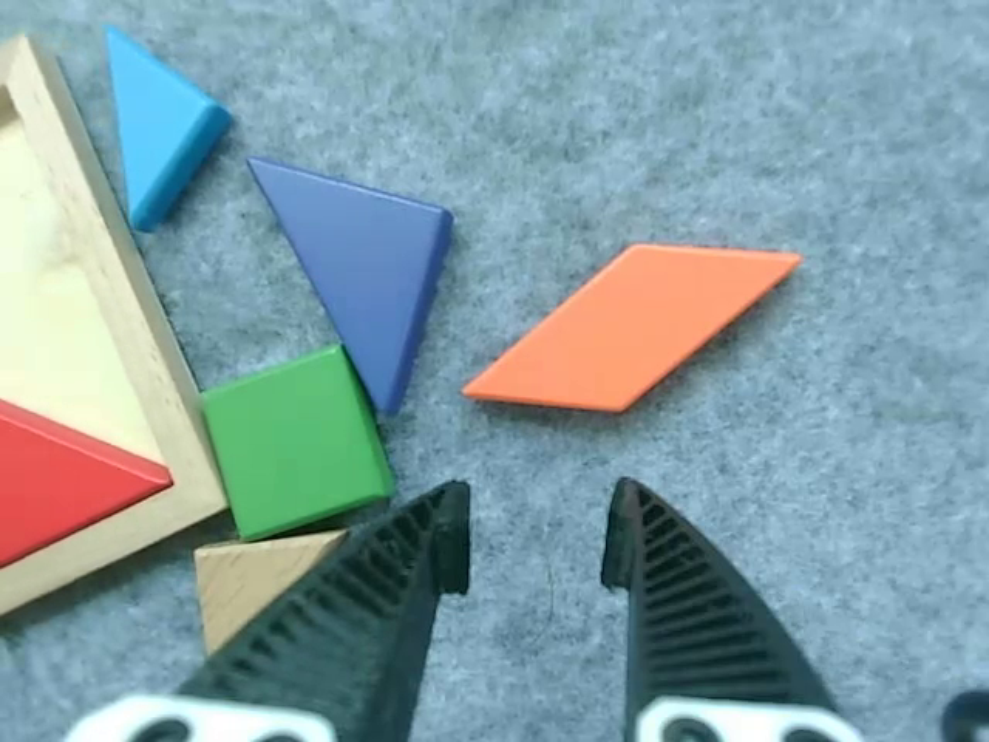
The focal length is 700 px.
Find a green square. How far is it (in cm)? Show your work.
Position in the image: (295, 441)
Edges: (220, 470), (375, 417)
Apparent size = √((375 − 220)² + (470 − 417)²) = 164 px
True size ≈ 3.7 cm
Depth = focal length × true size / apparent size = 700 × 3.7 / 164 = 15.8 cm
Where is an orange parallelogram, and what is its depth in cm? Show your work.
Position in the image: (634, 325)
Edges: (592, 277), (670, 372)
Apparent size = √((670 − 592)² + (372 − 277)²) = 123 px
True size ≈ 2.7 cm
Depth = focal length × true size / apparent size = 700 × 2.7 / 123 = 15.4 cm
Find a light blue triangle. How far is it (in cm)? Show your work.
Position in the image: (156, 125)
Edges: (117, 130), (231, 116)
Apparent size = √((231 − 117)² + (130 − 116)²) = 115 px
True size ≈ 2.6 cm
Depth = focal length × true size / apparent size = 700 × 2.6 / 115 = 15.8 cm
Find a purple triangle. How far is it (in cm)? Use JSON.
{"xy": [363, 263], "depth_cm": 15.8}
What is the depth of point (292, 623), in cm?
9.0
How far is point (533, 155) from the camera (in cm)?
16.3
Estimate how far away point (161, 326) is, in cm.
16.6
